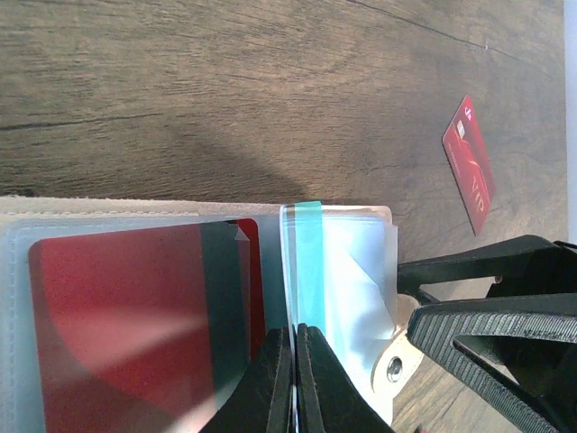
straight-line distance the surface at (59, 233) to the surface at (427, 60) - 200 millimeters
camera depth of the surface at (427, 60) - 199 millimeters
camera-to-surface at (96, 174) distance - 83 millimeters
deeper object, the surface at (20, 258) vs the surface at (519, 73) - the surface at (519, 73)
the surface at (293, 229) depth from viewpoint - 114 millimeters
